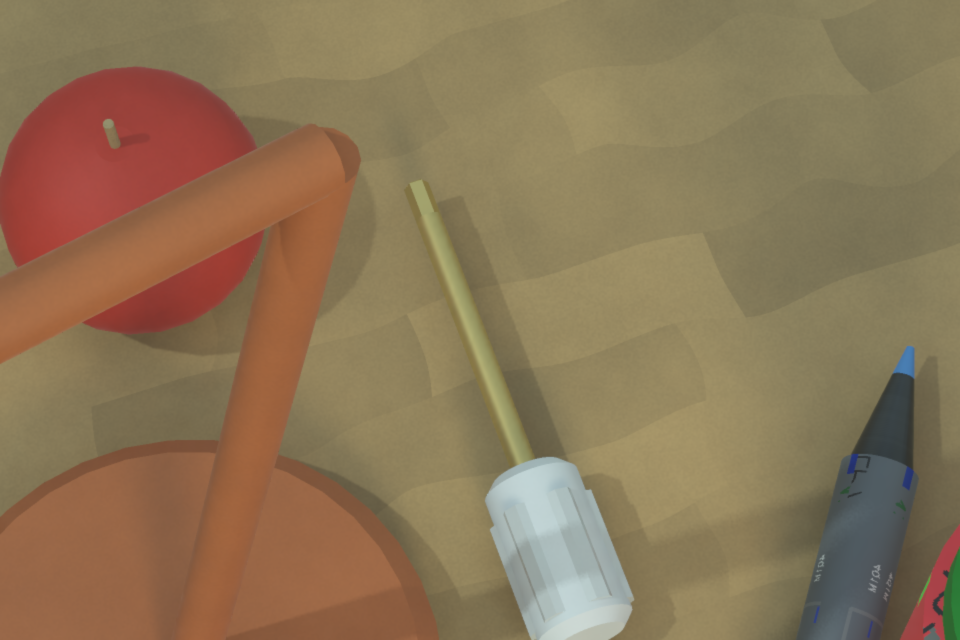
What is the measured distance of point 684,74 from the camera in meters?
0.66

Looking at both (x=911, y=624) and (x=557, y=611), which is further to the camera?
(x=557, y=611)

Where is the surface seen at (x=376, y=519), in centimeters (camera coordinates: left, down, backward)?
(2.5, 4.7, -60.1)

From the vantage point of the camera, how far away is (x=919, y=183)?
2.124 feet

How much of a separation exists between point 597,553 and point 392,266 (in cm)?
9.9

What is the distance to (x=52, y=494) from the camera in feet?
1.97

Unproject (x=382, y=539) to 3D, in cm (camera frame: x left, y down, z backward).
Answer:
(2.3, 5.2, -59.6)

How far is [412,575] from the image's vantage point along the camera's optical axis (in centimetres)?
59.4

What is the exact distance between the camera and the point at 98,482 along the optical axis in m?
0.60

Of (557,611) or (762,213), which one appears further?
(762,213)

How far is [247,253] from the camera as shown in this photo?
609 mm

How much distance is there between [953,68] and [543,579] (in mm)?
183

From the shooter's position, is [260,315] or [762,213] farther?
[762,213]

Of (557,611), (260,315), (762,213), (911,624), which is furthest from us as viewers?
(762,213)

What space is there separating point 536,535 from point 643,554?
35mm

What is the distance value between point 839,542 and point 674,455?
1.95 inches

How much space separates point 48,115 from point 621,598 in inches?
6.94

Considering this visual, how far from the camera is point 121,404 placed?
2.062 ft

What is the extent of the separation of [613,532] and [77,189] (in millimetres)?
152

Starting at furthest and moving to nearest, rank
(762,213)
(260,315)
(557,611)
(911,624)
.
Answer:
(762,213)
(557,611)
(911,624)
(260,315)

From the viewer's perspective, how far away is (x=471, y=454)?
62.1 centimetres

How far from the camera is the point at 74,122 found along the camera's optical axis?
0.59 metres

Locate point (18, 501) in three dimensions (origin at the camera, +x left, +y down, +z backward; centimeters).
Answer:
(11.3, 4.4, -61.9)
